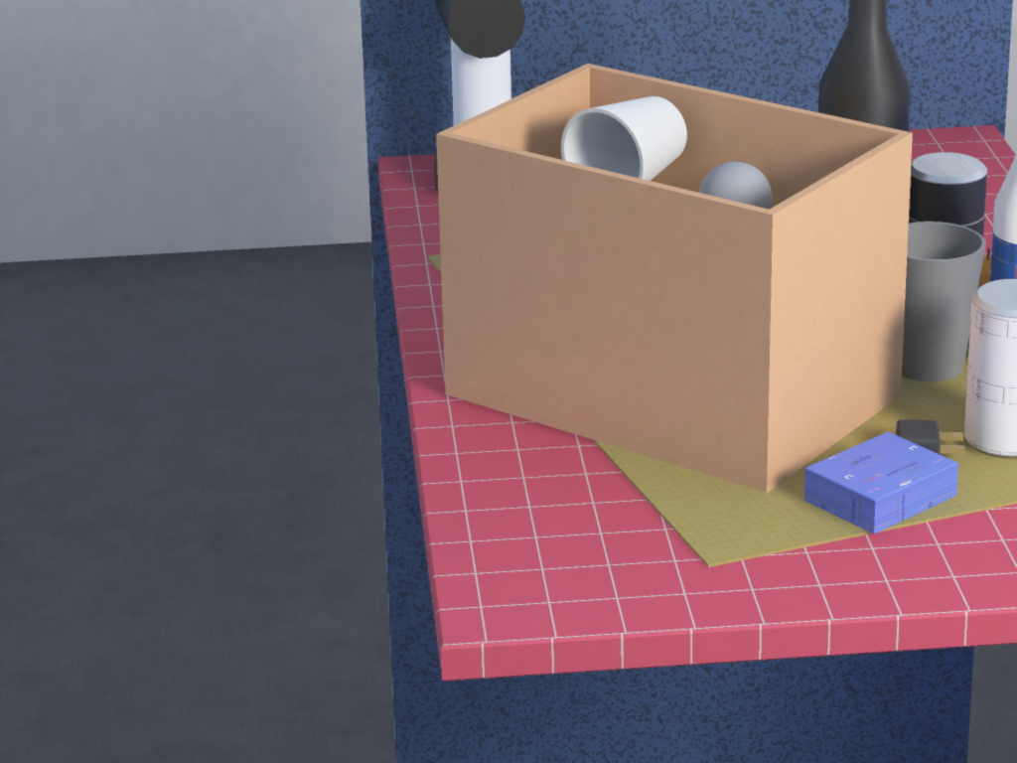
Find the true width of the box at (881, 482). Measure in m. Leave out the unit.

0.10

